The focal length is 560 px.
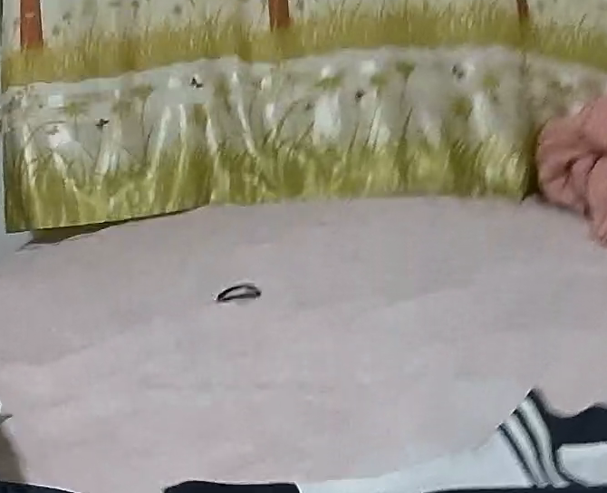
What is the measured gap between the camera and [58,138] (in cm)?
110.2

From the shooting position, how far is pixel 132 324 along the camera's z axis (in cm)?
60.7

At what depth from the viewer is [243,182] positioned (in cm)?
122.2

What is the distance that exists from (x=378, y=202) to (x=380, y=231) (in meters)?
0.223

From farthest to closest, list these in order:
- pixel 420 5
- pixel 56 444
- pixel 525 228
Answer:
pixel 420 5 > pixel 525 228 > pixel 56 444

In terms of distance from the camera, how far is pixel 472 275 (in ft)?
2.258

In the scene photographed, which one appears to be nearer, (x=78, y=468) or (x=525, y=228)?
(x=78, y=468)

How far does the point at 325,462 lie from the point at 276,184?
36.64 inches

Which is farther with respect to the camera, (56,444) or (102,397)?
(102,397)

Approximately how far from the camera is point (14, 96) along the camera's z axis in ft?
3.545

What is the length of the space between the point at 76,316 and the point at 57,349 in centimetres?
9.8

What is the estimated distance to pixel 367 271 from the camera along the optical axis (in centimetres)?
72.3

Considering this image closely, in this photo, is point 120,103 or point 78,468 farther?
point 120,103

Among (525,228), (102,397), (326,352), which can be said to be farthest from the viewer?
(525,228)

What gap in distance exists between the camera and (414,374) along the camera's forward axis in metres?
0.449

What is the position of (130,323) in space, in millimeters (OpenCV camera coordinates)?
(-196, 82, 609)

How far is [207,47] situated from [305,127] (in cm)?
27.5

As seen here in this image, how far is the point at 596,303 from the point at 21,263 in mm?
977

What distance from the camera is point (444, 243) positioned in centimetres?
83.8

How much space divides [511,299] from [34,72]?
1.031 m

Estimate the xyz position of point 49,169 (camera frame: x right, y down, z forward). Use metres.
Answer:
(-0.535, -0.190, 1.110)

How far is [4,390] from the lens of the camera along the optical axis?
0.467 meters

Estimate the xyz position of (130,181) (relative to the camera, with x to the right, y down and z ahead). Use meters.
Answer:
(-0.367, -0.152, 1.162)
